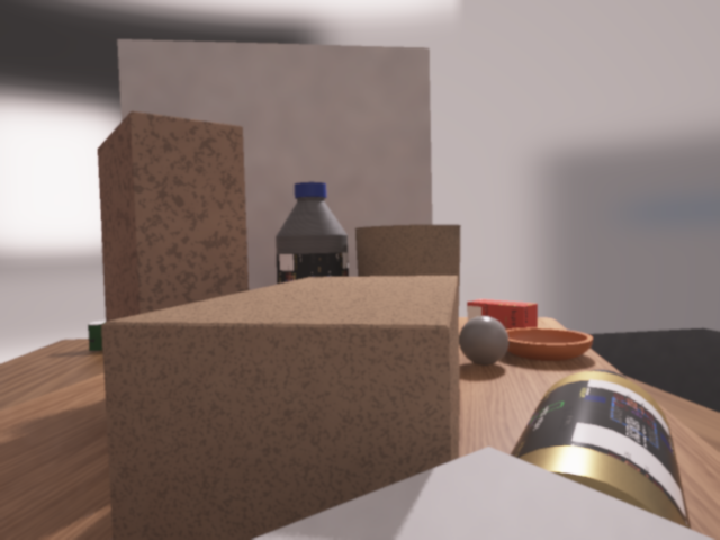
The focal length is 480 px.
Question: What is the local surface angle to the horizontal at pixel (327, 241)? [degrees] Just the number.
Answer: 90

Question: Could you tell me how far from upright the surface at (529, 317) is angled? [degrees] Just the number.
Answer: 0

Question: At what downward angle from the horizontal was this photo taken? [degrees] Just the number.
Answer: 3

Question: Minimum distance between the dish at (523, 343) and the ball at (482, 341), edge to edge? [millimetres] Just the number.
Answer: 9

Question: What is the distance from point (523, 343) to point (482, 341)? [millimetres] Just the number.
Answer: 45

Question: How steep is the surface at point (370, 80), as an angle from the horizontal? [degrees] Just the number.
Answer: 90

